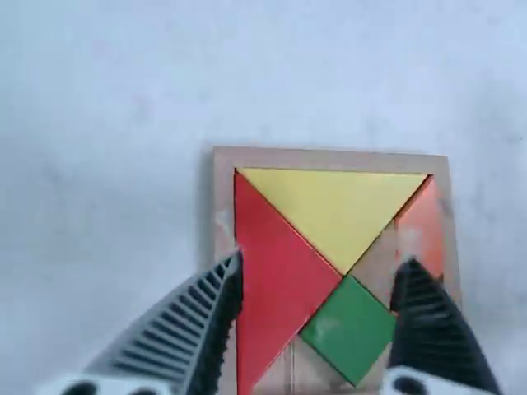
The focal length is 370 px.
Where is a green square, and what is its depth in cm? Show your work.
Position in the image: (350, 329)
Edge pixels: (325, 358), (377, 301)
Size in the image = √((377 − 325)² + (358 − 301)²) = 77 px
Actual size ≈ 3.4 cm
Distance from the camera = focal length × actual size / size in the image = 370 × 3.4 / 77 = 16.3 cm
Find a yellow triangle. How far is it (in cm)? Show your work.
Position in the image: (339, 210)
Edge pixels: (328, 259), (331, 171)
Size in the image = √((331 − 328)² + (259 − 171)²) = 88 px
Actual size ≈ 4.0 cm
Distance from the camera = focal length × actual size / size in the image = 370 × 4.0 / 88 = 16.8 cm
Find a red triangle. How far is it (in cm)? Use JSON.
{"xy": [288, 277], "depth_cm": 15.8}
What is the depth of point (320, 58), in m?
0.19
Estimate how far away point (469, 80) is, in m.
0.21
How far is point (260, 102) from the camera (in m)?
0.18
